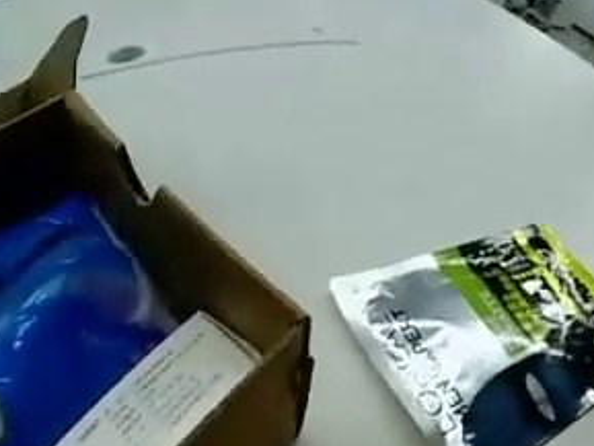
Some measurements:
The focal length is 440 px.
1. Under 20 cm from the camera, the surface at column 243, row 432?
Yes
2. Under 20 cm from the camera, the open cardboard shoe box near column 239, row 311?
Yes
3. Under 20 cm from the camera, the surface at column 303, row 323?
Yes
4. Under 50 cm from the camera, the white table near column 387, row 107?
Yes
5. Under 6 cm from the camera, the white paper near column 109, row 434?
No
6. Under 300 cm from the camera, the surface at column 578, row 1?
No
